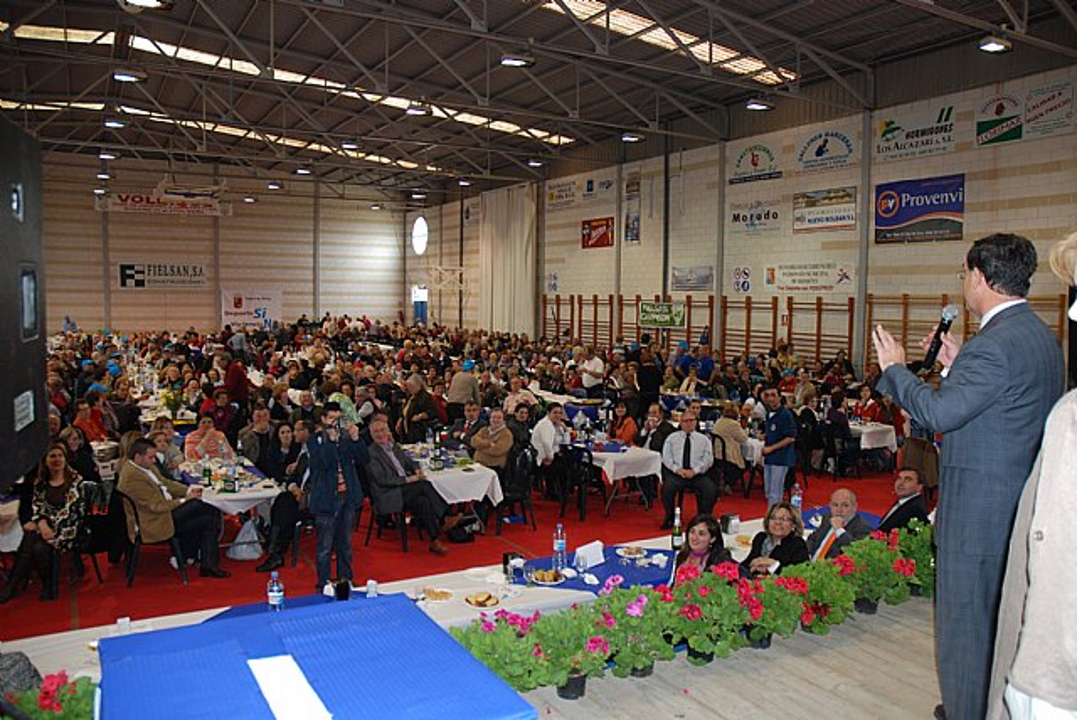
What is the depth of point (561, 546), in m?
5.578
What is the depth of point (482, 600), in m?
4.670
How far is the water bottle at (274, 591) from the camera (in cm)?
453.1
